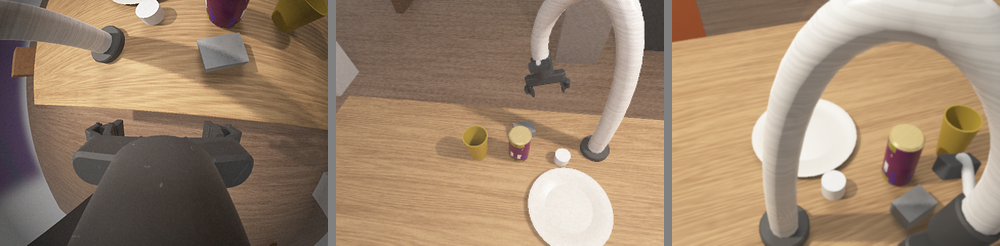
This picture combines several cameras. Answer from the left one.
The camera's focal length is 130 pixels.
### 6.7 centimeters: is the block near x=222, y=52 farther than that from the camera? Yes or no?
yes

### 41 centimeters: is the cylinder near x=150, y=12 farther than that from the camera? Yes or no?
no

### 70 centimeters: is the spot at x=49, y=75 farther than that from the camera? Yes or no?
no

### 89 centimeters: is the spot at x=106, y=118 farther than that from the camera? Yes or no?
yes

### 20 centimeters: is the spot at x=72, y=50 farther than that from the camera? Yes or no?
yes

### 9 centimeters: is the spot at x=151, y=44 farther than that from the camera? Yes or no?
yes

